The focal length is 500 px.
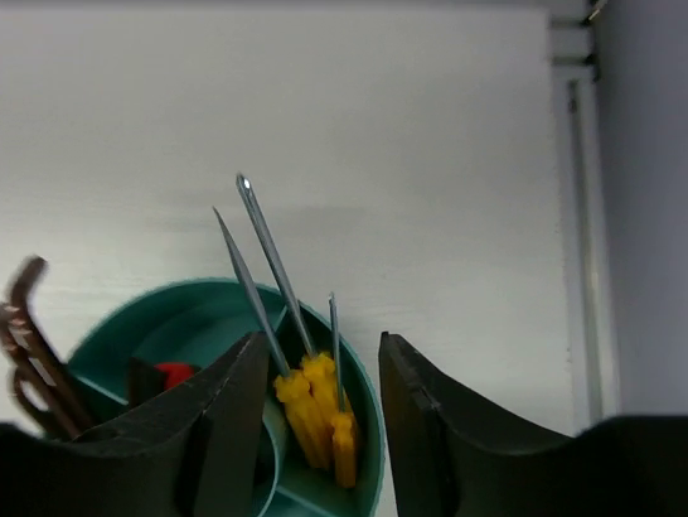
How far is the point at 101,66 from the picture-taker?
12.88 inches

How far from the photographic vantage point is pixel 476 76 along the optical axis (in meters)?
0.342

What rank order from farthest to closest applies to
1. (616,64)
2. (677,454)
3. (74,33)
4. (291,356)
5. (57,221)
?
(616,64)
(74,33)
(57,221)
(291,356)
(677,454)

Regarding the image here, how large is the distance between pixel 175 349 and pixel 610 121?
338 mm

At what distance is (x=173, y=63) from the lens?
33.0 centimetres

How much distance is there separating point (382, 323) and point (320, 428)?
0.095m

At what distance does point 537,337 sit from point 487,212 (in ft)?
0.280

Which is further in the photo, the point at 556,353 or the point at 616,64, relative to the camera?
the point at 616,64

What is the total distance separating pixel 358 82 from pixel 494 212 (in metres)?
0.125

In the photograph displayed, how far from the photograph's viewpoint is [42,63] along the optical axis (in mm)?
325

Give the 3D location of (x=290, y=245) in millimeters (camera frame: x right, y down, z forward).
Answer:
(-34, -8, 316)

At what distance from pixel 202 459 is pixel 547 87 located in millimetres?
347

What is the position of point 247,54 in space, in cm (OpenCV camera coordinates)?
(-6.5, -13.7, 33.5)

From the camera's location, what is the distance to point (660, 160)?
1.065ft

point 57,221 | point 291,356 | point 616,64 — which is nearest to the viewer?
point 291,356

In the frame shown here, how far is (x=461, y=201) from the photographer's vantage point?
12.91 inches

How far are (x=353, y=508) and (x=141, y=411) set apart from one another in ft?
0.528

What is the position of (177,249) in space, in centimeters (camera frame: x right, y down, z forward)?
(-10.6, -0.6, 31.1)

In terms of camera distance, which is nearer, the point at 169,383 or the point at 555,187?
the point at 169,383

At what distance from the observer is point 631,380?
344 millimetres

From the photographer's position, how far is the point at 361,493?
22.1 cm

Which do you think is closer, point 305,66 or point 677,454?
point 677,454

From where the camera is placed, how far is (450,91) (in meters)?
0.339
